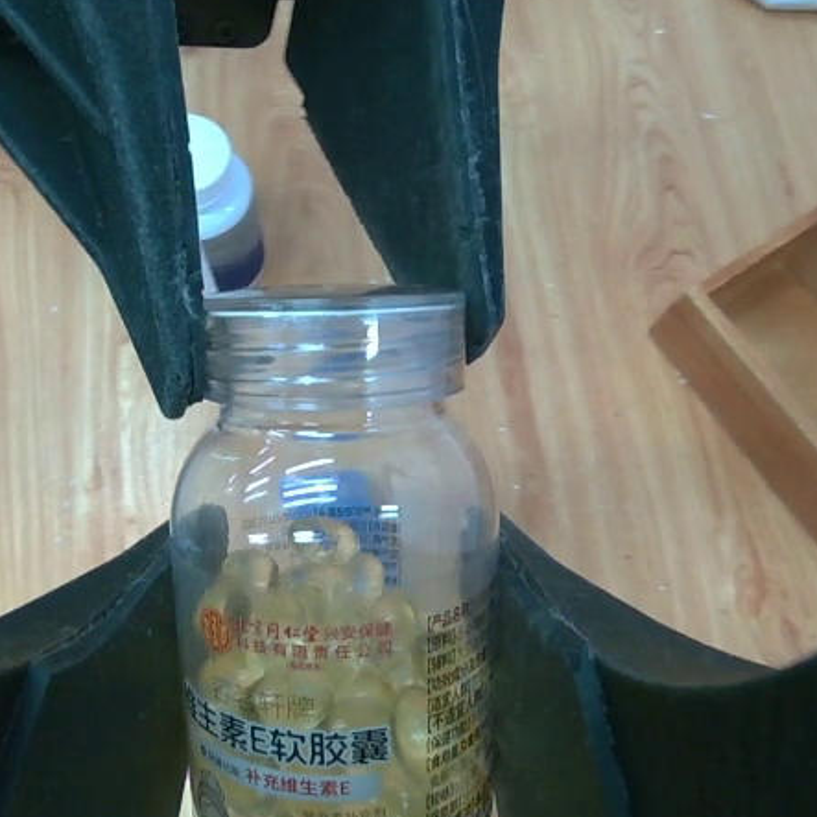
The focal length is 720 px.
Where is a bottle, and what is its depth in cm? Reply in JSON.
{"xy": [334, 522], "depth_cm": 9.2}
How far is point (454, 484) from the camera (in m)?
0.099
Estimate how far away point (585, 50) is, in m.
0.423
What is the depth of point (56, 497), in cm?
33.6
